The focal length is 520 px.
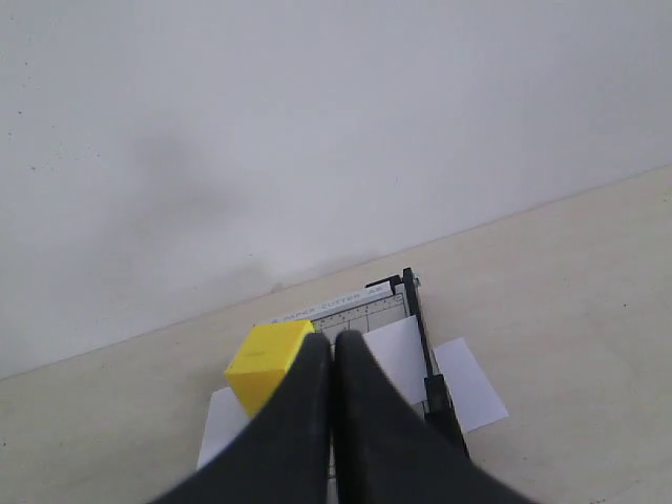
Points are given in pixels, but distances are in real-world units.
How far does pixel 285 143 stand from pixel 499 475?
0.424 m

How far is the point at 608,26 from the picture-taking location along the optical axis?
1.848ft

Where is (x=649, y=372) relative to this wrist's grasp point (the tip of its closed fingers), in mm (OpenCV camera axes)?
(239, 76, 275)

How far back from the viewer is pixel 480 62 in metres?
0.583

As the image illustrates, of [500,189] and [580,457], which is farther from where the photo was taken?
[500,189]

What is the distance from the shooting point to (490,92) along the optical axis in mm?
600

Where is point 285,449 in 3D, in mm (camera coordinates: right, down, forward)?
(-7, 30, 71)

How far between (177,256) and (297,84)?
0.296 meters

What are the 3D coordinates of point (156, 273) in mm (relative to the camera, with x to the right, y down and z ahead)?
(-251, 62, 735)

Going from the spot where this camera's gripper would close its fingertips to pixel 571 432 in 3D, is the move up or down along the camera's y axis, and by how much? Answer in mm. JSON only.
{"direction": "down", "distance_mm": 114}

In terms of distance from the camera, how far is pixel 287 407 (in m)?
0.083

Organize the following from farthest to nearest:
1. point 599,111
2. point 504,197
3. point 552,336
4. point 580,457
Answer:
point 504,197 → point 599,111 → point 552,336 → point 580,457

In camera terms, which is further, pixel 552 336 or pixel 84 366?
pixel 84 366

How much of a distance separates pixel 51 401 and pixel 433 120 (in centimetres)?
63.9

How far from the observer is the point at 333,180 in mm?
658

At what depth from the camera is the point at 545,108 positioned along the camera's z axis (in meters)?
0.608

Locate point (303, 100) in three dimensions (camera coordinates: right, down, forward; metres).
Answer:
(-0.036, -0.152, 0.608)

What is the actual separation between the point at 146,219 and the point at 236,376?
0.340m

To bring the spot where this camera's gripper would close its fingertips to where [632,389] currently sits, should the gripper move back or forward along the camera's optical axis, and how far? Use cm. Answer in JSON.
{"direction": "forward", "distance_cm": 26.9}

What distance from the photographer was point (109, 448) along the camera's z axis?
57.8 centimetres

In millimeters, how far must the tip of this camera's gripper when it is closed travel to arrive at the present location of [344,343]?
14

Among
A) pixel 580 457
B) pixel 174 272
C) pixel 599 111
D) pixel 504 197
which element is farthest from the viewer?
pixel 174 272

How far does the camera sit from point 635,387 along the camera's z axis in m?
0.388

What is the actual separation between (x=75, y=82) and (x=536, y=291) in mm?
559

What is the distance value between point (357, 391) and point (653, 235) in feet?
1.793

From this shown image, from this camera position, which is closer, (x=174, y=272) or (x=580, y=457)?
(x=580, y=457)

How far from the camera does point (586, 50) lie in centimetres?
57.6
